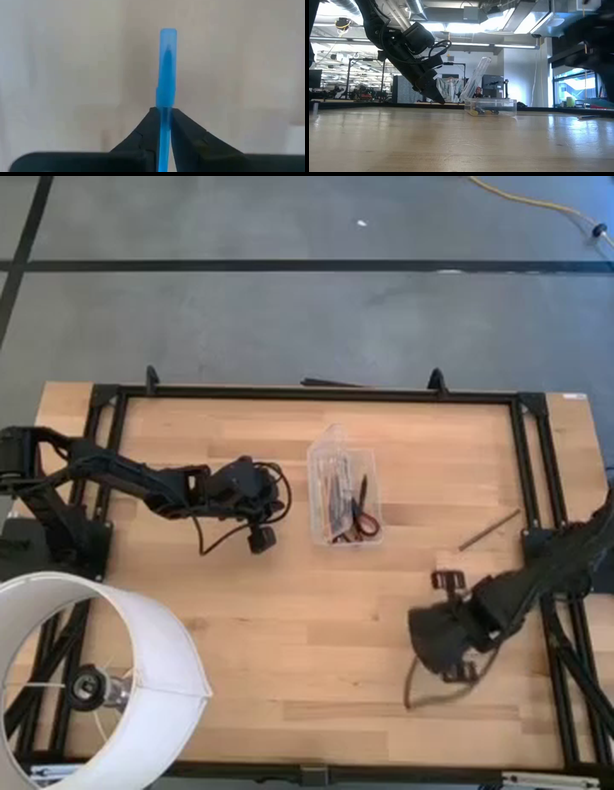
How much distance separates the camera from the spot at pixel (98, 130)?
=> It's about 14.2 cm away.
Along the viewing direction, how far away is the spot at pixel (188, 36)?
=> 13.3 cm or so.
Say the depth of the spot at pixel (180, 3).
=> Roughly 12.8 cm from the viewpoint.
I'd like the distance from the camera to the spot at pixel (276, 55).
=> Around 13.9 cm.
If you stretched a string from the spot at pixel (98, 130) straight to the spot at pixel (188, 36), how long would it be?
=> That's roughly 10.4 cm.
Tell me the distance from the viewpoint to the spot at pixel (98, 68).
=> I'd estimate 13.3 cm.
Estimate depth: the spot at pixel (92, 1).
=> Maybe 12.5 cm.
